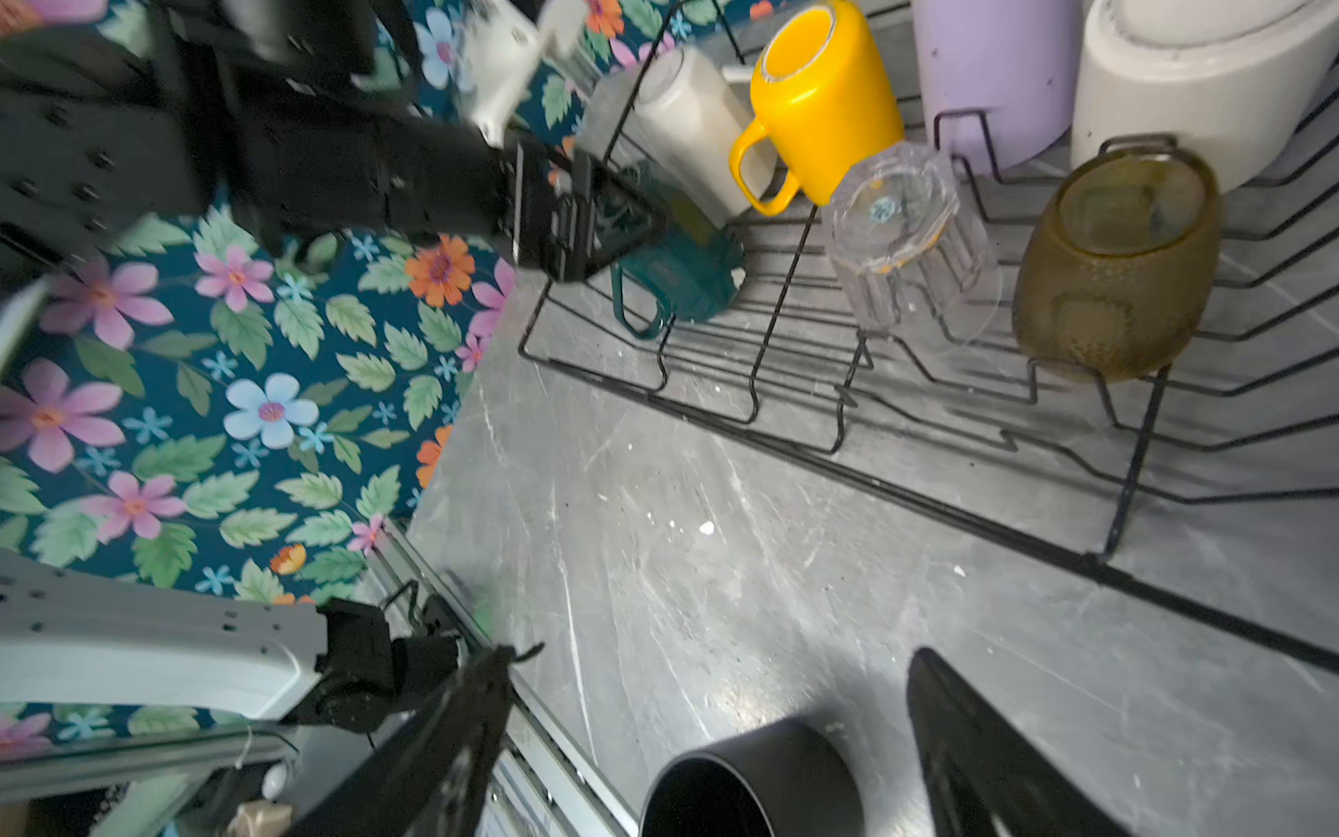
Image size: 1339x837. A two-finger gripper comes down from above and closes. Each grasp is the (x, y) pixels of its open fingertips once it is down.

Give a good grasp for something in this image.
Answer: [[829, 273], [997, 209]]

